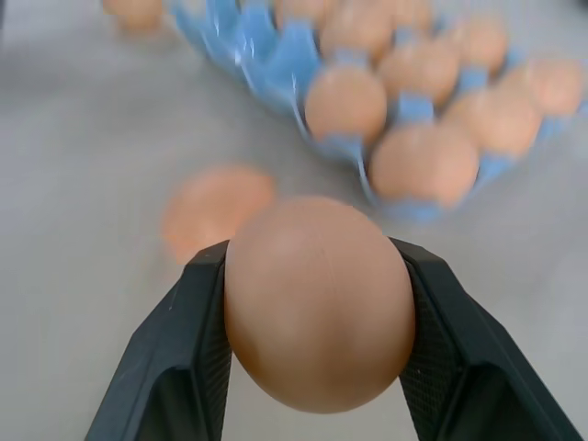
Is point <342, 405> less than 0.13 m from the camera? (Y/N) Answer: Y
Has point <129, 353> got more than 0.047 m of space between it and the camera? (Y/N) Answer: Y
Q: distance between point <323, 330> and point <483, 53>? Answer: 0.217 m
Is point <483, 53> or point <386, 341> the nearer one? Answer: point <386, 341>
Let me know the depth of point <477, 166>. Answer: 0.164 m
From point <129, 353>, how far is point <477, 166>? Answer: 0.161 m
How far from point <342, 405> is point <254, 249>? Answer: 0.034 m
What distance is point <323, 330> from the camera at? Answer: 0.063 m
